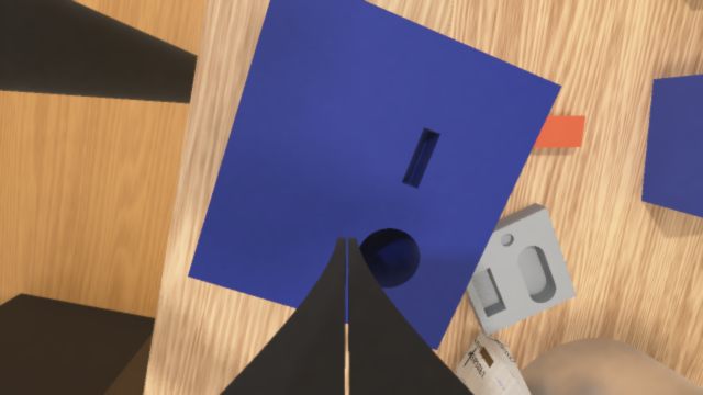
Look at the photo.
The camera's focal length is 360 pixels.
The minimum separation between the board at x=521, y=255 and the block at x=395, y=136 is 0.015 m.
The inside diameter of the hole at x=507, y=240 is 0.010 m.
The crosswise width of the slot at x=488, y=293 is 0.016 m.
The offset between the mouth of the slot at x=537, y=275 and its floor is 0.013 m.
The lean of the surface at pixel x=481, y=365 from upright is 0°.
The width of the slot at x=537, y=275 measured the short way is 0.021 m.
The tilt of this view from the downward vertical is 14°.
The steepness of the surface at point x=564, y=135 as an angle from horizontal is 0°.
